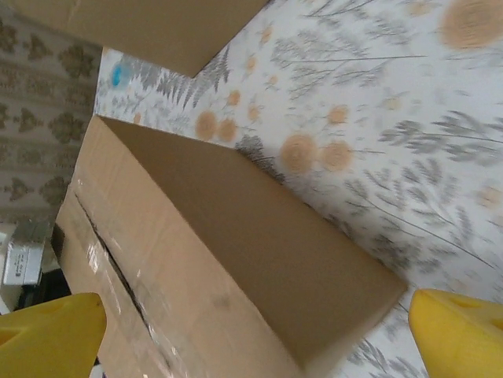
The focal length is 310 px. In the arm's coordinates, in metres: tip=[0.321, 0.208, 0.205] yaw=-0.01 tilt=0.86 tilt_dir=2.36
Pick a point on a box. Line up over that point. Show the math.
Box: at (221, 277)
Spot straight below the gripper: (411, 253)
Offset right in the image ~ -0.045 m
Offset up in the image ~ 0.001 m
Image right, in the arm's axes = (cos(yaw), sin(yaw)) = (cos(-0.01), sin(-0.01)) = (1.000, -0.010)
Image up, in the arm's axes = (-sin(yaw), cos(yaw)) = (0.010, 1.000)
Move = offset right * image right + offset up * image up = -0.045 * (1.000, -0.010) + 0.001 * (0.010, 1.000) = (-0.045, 0.001) m
Goal = tip + move = (0.321, 0.208) + (-0.045, 0.001) = (0.276, 0.209) m
Distance to move = sqrt((-0.045)**2 + 0.001**2) = 0.045 m
Lined up already (within 0.02 m)? 0.045 >= 0.02, so no
